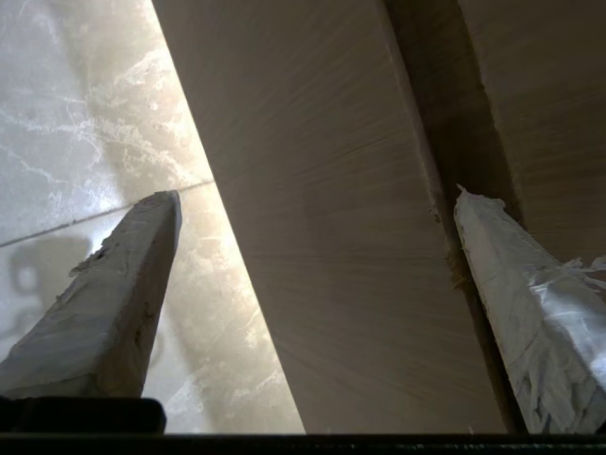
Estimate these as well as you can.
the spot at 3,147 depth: 49 cm
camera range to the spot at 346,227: 21 cm
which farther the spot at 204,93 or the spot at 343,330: The spot at 204,93
